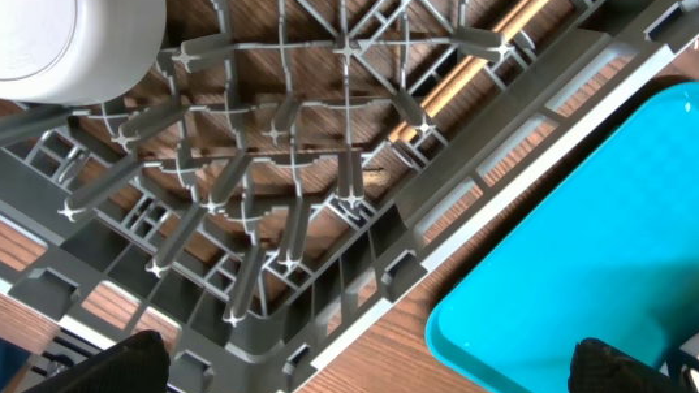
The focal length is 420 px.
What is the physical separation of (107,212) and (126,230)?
0.018m

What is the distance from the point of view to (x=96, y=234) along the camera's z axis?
0.301m

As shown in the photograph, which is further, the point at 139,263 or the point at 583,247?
the point at 583,247

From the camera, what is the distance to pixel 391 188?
0.318m

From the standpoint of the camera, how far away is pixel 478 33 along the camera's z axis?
0.240m

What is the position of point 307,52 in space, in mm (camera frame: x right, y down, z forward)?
(-27, -93, 279)

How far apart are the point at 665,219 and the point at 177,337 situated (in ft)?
1.279

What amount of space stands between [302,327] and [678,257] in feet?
1.081

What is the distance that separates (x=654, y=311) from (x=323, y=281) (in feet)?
1.026

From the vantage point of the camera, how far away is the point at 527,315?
373 millimetres

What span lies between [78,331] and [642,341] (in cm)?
46.8

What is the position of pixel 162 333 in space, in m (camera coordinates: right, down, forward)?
(-0.129, 0.095, 0.294)

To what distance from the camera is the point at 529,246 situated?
345 mm

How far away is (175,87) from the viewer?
0.283 m

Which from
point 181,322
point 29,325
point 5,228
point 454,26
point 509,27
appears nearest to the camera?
point 509,27

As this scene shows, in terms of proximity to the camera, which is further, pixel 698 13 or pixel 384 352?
pixel 384 352

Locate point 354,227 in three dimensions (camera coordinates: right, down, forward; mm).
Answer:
(4, 24, 327)

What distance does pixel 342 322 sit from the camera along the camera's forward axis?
254 millimetres

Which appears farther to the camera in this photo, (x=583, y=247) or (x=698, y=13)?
(x=583, y=247)

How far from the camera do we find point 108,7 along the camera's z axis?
19.0 centimetres

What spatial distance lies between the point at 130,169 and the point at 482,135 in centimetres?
22.7

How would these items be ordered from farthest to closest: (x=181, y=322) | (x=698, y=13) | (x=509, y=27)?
(x=181, y=322) > (x=509, y=27) > (x=698, y=13)

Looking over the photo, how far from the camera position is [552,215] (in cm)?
33.3
